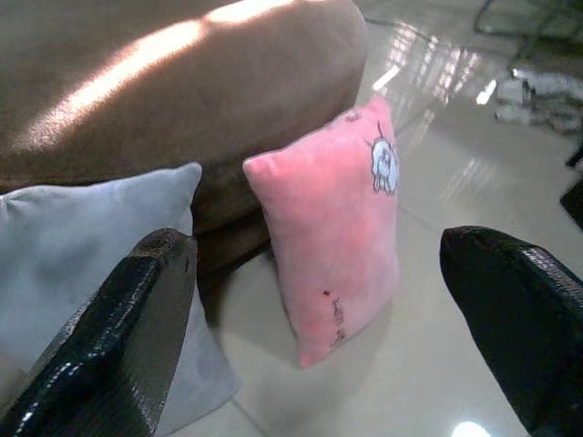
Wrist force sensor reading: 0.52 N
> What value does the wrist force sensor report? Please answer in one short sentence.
The wrist force sensor reports 0.52 N.
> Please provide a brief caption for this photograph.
Cushions beside brown furniture
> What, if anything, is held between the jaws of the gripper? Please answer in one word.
Nothing
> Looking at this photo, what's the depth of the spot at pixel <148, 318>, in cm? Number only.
6.8
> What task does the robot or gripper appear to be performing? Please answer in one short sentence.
It appears to be approaching a cushion in order to pick it up.
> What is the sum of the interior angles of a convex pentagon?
540 degrees
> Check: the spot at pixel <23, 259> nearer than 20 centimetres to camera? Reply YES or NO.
NO
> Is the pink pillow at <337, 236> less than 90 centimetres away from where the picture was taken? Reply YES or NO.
YES
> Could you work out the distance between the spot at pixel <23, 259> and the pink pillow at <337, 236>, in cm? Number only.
34.6
